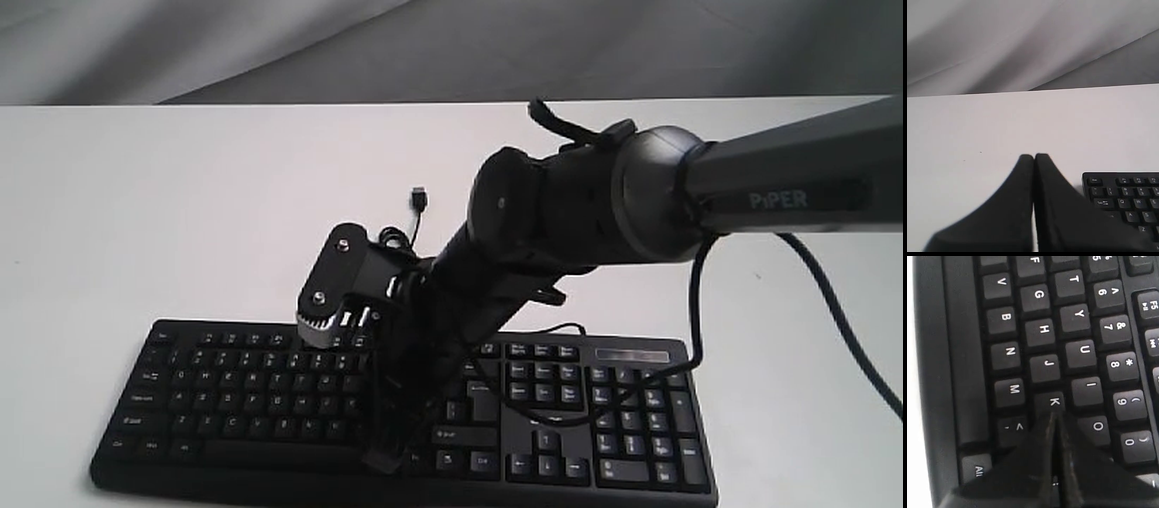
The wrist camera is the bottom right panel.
1. Tell me the horizontal and vertical moves to align the end effector with the keyboard at [1043, 329].
1) 0.6 centimetres to the left, 4.7 centimetres down 2) 0.6 centimetres to the left, 4.7 centimetres up
2
2. how far do I still have to push forward to be even with the keyboard at [1043, 329]
1) 8.0 centimetres 2) 3.4 centimetres 3) 5.2 centimetres
2
